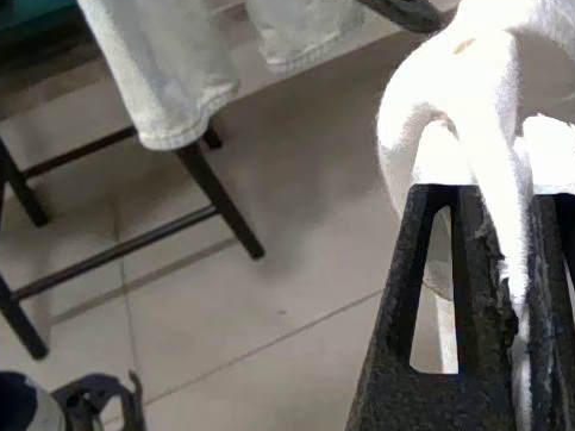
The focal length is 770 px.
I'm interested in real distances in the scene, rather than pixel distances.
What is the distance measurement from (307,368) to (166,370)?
0.244 meters

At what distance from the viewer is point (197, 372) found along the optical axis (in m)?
1.257

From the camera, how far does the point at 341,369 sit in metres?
1.158

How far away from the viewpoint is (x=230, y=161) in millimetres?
1651

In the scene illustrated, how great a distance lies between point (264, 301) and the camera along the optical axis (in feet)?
4.346

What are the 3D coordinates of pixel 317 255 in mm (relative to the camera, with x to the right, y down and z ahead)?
(57, 68, 1357)

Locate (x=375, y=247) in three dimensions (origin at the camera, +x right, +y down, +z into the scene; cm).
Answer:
(15.4, 5.4, 132.3)

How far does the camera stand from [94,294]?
1493 mm

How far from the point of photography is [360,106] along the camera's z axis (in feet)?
5.375

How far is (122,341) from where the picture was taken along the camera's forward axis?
1.378m

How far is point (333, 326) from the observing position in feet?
4.009

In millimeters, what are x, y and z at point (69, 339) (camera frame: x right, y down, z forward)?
(-363, 211, 1431)

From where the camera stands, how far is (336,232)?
1.385 metres
